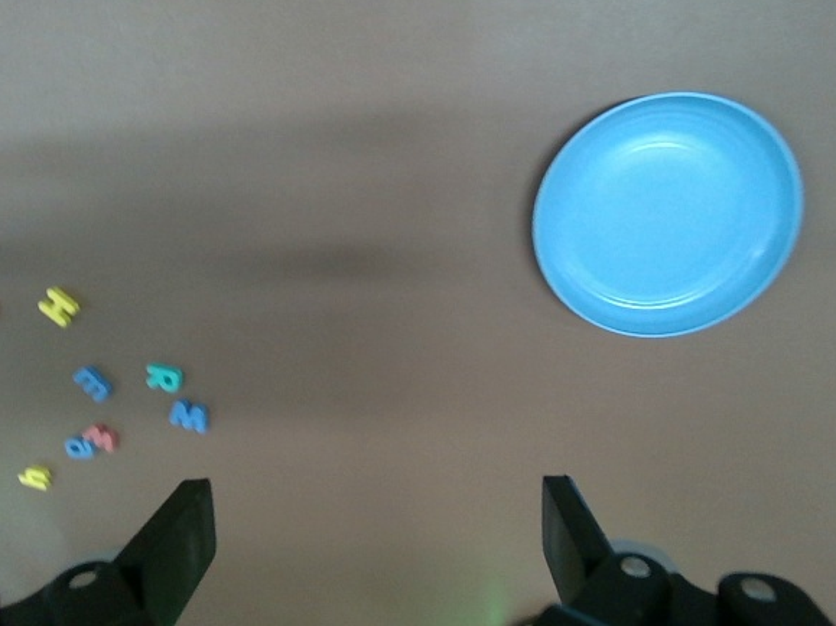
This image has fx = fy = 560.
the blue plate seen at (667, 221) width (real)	198 millimeters
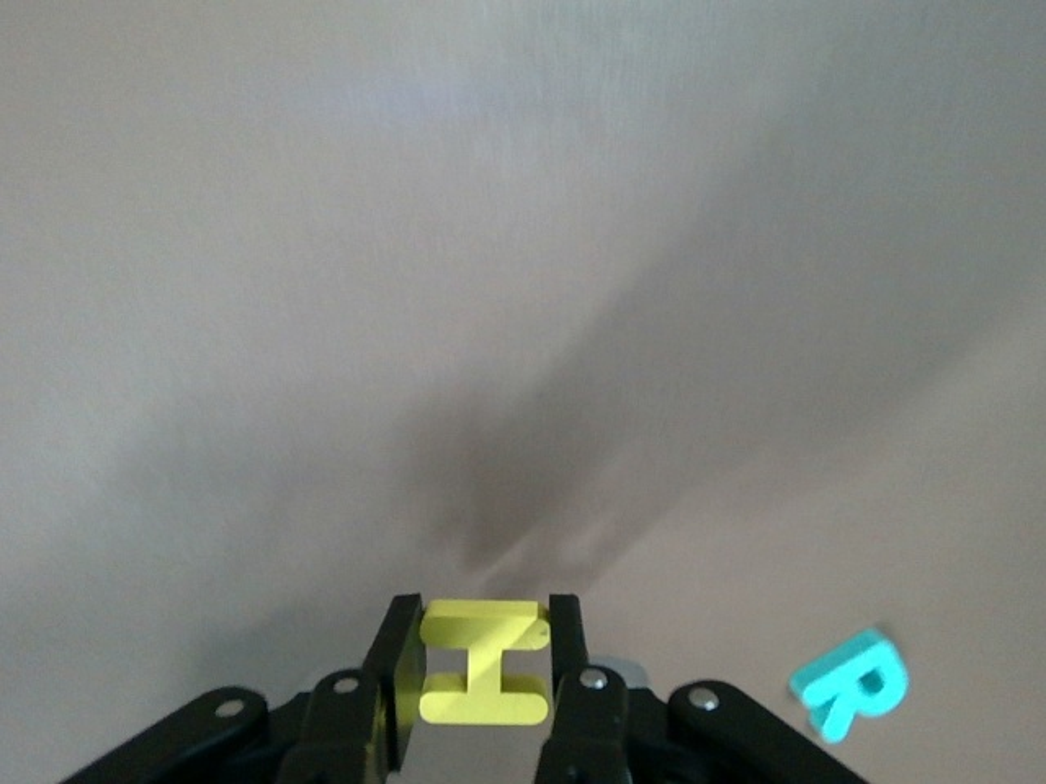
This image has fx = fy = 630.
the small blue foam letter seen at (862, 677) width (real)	34 millimeters
